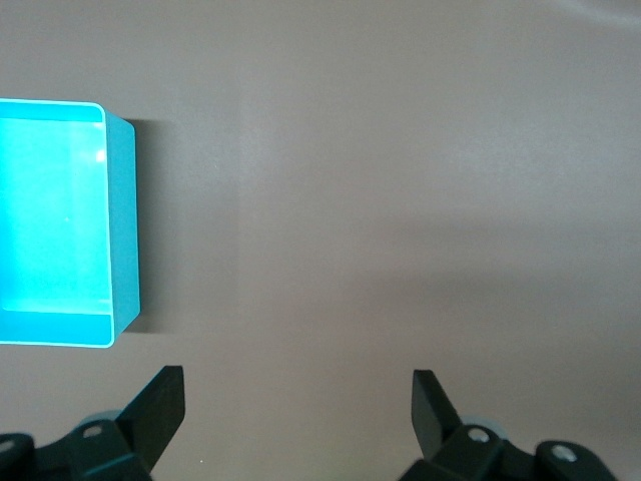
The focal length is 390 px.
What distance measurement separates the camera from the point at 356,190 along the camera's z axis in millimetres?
596

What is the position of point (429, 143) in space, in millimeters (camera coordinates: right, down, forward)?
(160, -153, 587)

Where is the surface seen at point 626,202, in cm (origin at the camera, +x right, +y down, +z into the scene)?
(47.5, -6.6, 60.3)

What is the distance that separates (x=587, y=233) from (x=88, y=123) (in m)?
0.789

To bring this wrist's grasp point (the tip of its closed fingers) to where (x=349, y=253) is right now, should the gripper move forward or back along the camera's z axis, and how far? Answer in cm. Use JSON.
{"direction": "forward", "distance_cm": 44.6}

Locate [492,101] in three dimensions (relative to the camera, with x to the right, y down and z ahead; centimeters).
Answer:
(25.3, -21.5, 57.8)

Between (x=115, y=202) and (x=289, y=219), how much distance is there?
0.247 metres

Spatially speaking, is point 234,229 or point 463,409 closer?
point 234,229

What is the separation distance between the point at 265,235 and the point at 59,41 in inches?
16.10

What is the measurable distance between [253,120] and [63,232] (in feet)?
1.135

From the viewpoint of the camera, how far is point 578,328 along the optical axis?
634 millimetres

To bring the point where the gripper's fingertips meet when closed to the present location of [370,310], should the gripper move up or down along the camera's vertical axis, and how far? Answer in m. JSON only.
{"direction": "down", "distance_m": 0.043}

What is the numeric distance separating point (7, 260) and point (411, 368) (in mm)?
669

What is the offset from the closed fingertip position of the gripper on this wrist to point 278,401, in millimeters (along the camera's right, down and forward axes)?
(-65, 200, 484)

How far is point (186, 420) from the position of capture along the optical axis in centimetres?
65.2

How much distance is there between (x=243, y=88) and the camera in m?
0.572

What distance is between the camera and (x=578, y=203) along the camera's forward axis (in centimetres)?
60.3

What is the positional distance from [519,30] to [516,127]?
0.138 metres

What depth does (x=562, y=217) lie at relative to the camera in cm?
60.6

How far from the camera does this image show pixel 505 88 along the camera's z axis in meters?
0.576

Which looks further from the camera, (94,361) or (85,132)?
(94,361)

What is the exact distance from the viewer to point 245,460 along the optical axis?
2.179 feet

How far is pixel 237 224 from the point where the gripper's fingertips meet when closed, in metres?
0.464

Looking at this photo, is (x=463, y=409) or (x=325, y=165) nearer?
(x=325, y=165)

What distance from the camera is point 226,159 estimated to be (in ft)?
1.926
